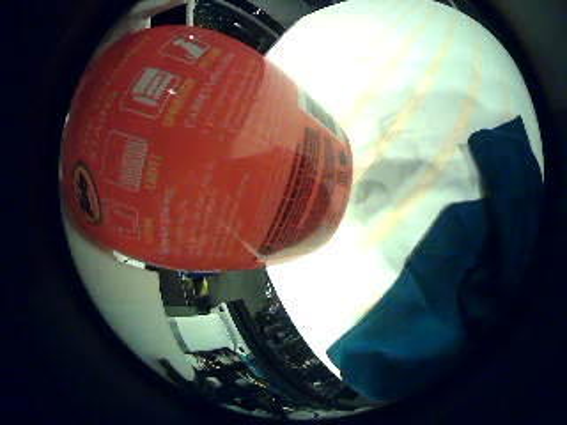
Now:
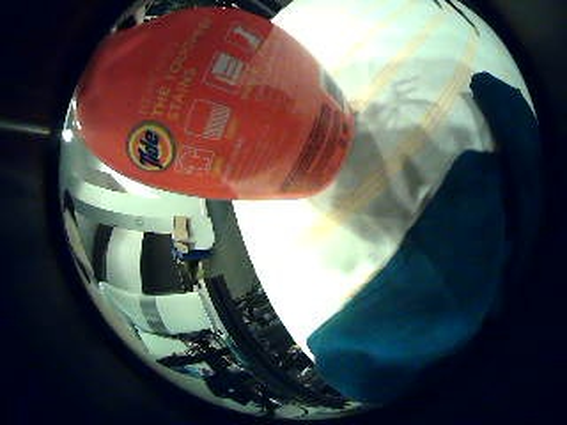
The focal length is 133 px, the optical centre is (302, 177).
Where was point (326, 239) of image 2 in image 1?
[345, 272]
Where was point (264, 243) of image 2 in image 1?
[287, 273]
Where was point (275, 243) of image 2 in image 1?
[298, 274]
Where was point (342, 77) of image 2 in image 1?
[357, 127]
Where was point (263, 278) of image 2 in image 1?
[284, 303]
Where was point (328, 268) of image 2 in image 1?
[346, 294]
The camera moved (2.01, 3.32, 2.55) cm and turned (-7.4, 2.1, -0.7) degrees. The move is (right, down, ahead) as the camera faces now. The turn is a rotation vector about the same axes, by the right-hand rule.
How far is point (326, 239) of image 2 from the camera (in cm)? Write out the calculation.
In image 1: (345, 272)
Lens distortion: too large to triangulate
Depth by eye ≈ 11.5 cm
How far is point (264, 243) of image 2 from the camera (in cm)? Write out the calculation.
In image 1: (287, 273)
Lens distortion: too large to triangulate
Depth by eye ≈ 16.8 cm
